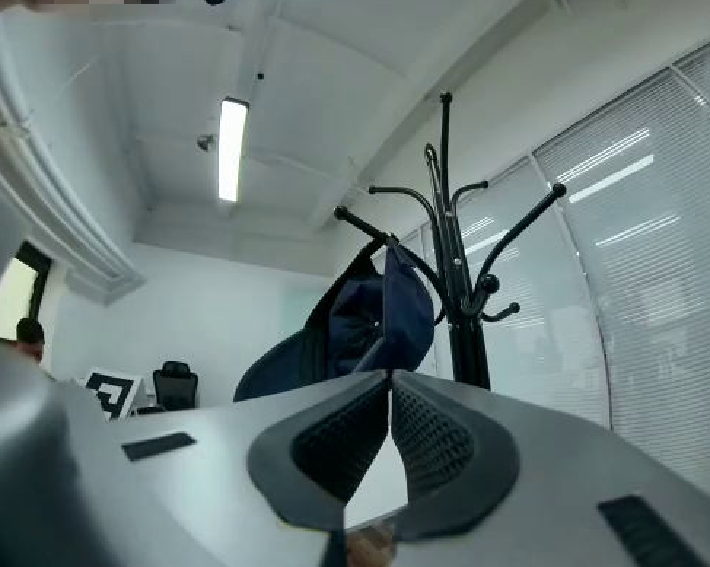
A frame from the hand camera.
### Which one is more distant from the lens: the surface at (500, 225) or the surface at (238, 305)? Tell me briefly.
It would be the surface at (238, 305).

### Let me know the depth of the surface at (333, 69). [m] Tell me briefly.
1.24 m.

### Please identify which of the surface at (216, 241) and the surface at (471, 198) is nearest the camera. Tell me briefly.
It's the surface at (471, 198).

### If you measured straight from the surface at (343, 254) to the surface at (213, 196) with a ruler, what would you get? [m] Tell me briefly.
I'd say 1.95 m.

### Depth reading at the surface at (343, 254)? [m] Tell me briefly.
Roughly 3.14 m from the viewpoint.

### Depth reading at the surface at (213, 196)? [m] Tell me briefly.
The depth is 2.63 m.

